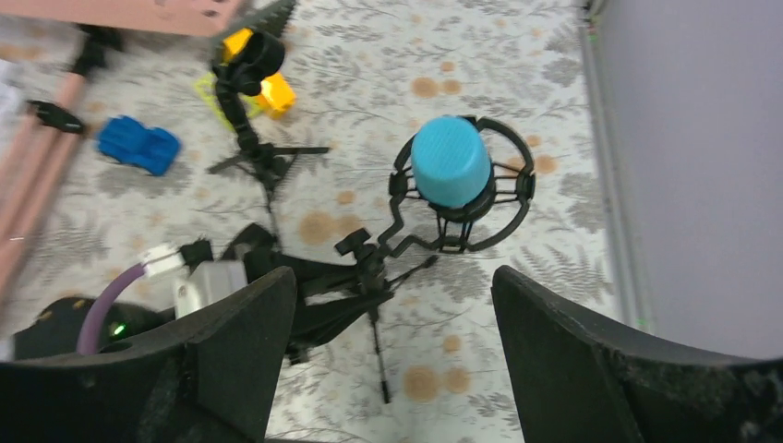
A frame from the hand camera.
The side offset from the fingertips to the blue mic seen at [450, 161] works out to 2.8 cm right.
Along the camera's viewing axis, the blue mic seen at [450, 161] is 19.9 cm out.
